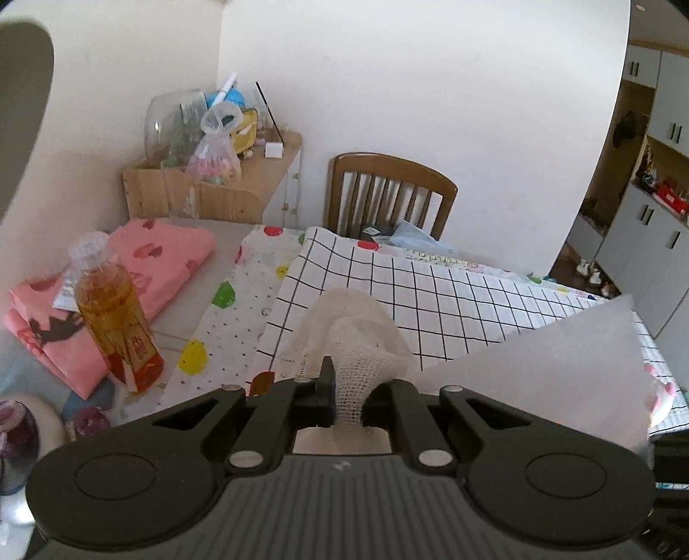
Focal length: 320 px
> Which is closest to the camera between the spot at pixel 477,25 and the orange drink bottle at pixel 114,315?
the orange drink bottle at pixel 114,315
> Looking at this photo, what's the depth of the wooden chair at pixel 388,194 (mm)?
~1186 mm
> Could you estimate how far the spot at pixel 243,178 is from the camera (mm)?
~751 mm
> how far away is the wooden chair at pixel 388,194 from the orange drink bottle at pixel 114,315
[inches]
~43 in
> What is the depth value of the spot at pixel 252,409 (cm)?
~9 cm
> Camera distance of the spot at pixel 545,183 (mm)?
~1147 mm
